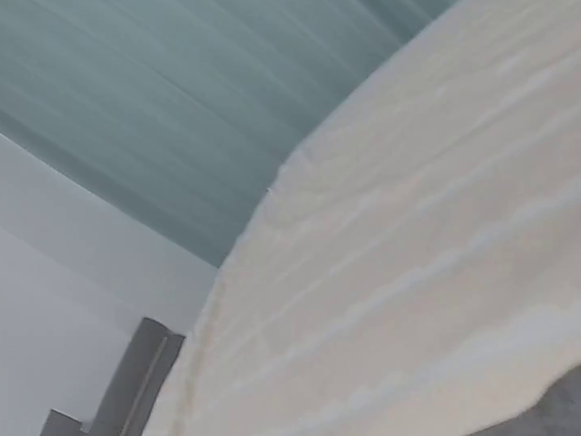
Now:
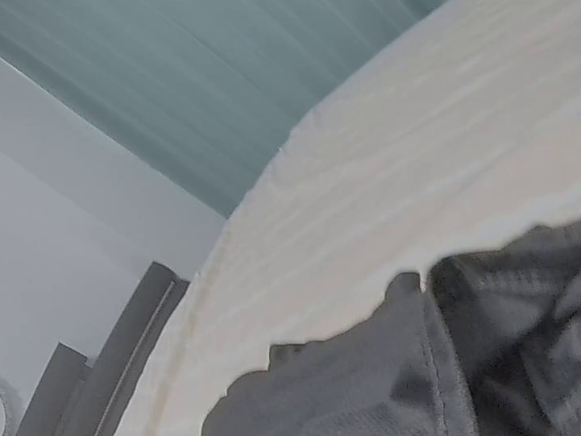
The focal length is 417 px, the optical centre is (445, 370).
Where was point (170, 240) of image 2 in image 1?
[160, 295]
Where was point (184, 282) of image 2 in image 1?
[178, 337]
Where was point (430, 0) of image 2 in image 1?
[414, 21]
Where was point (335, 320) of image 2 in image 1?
[413, 423]
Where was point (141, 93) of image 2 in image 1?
[120, 144]
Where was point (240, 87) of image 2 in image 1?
[222, 130]
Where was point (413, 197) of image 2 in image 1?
[496, 227]
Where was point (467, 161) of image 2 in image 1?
[576, 173]
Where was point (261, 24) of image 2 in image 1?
[239, 62]
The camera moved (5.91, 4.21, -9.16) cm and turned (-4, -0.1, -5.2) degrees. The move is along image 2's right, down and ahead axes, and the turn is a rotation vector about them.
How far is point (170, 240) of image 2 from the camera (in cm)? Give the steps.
In image 1: (160, 295)
Lens distortion: too large to triangulate
Depth ≈ 202.5 cm
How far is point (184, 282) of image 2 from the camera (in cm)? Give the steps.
In image 1: (178, 337)
Lens distortion: too large to triangulate
Depth ≈ 209.6 cm
